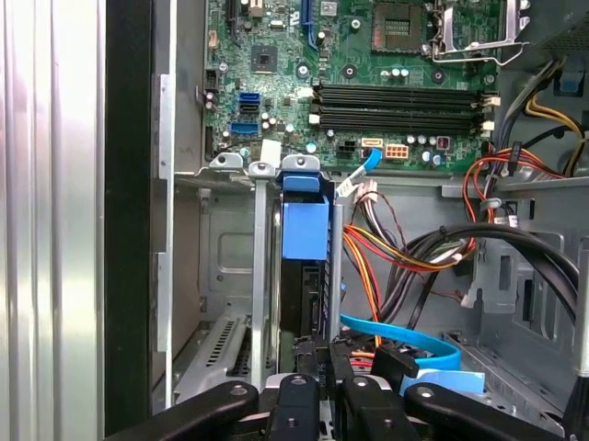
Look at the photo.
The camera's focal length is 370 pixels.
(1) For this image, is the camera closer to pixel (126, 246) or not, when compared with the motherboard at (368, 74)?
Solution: yes
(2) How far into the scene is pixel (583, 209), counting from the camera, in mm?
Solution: Close to 210 millimeters.
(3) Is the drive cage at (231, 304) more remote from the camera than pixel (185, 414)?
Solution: yes
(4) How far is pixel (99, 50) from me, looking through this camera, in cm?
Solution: Its depth is about 31.4 centimeters.
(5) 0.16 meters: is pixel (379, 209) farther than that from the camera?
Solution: yes
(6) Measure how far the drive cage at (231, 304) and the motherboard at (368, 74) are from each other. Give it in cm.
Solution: The distance is about 23.0 centimeters.
